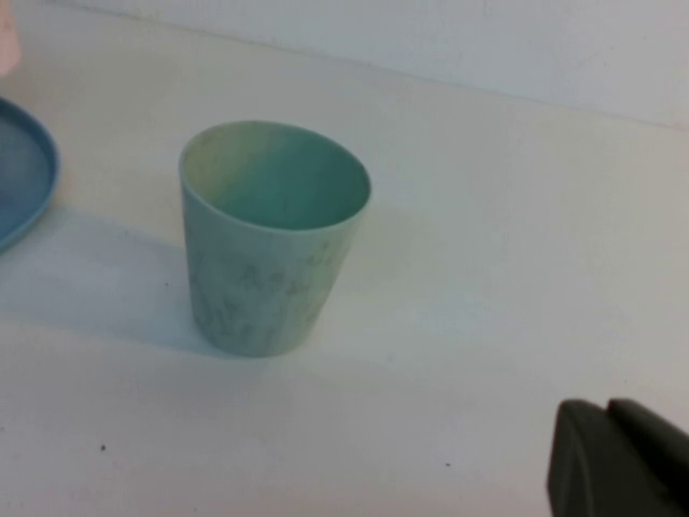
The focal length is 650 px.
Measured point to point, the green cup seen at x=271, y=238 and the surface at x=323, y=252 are 2.5 cm apart.
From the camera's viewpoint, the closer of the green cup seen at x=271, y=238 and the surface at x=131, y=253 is the green cup seen at x=271, y=238.
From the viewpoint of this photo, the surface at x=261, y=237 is 24.0 cm away.
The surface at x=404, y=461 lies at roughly 28.2 cm from the camera.
